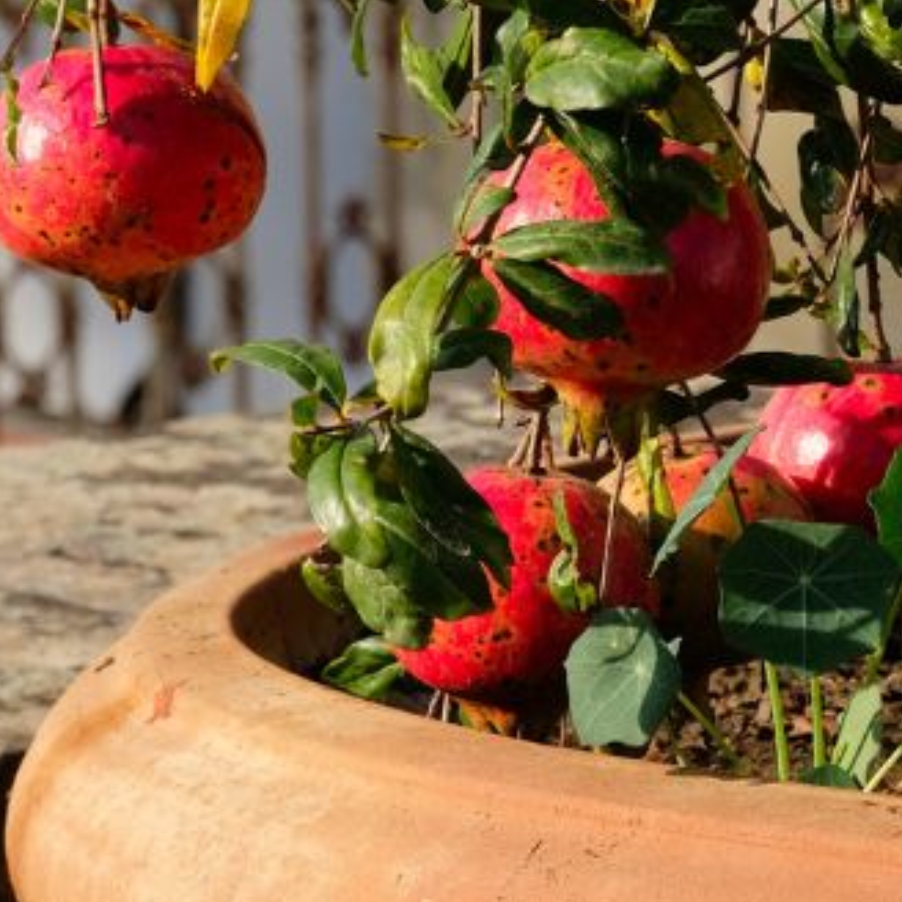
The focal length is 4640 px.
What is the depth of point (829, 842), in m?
1.236
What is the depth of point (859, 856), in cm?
122.9
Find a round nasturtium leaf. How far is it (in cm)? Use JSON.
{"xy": [807, 595], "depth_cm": 138.1}
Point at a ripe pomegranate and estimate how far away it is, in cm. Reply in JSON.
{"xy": [119, 169], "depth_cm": 142.7}
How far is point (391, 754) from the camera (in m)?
1.323
